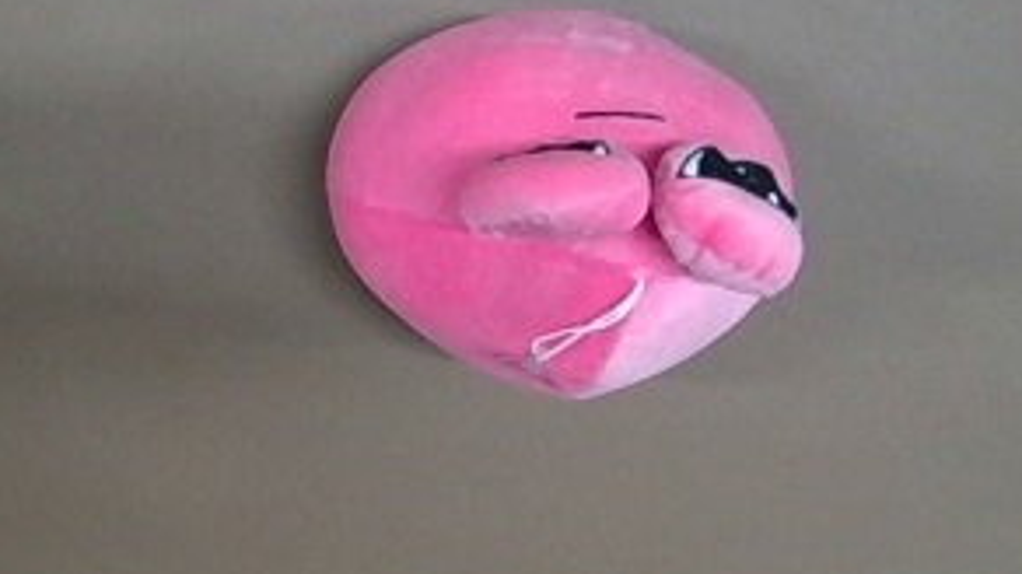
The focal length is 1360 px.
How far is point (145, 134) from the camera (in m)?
0.63
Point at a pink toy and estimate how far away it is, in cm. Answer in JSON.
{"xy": [554, 190], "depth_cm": 43.4}
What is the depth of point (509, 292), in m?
0.51
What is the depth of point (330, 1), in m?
0.61
